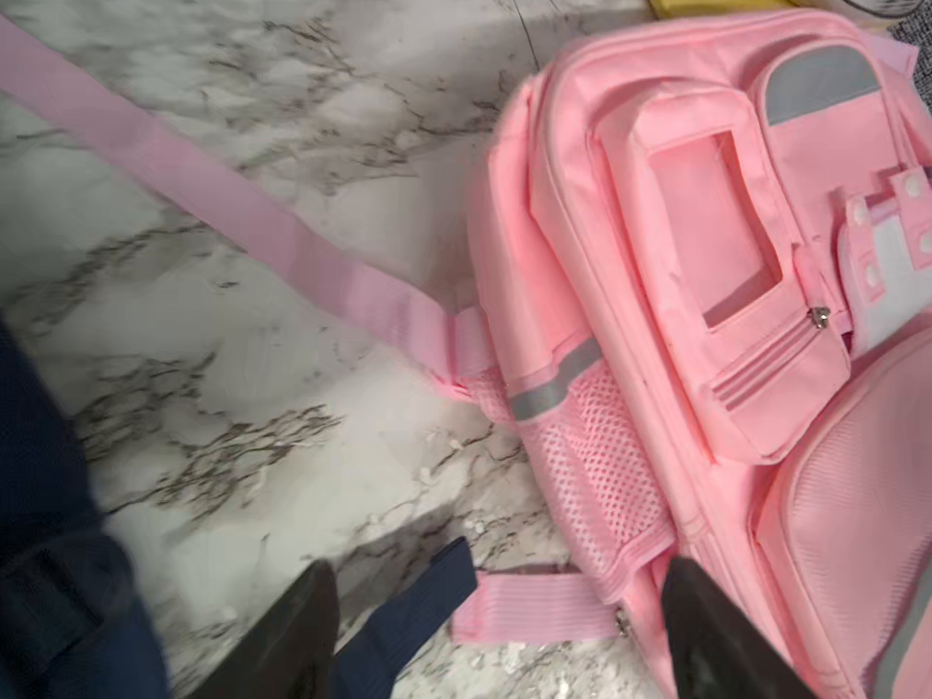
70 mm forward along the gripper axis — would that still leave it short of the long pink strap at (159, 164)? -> Yep.
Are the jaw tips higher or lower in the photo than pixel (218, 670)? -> Higher.
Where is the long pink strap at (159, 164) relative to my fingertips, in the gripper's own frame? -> Left 133 mm, up 45 mm and forward 138 mm.
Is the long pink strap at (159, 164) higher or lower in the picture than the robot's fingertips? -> Higher.
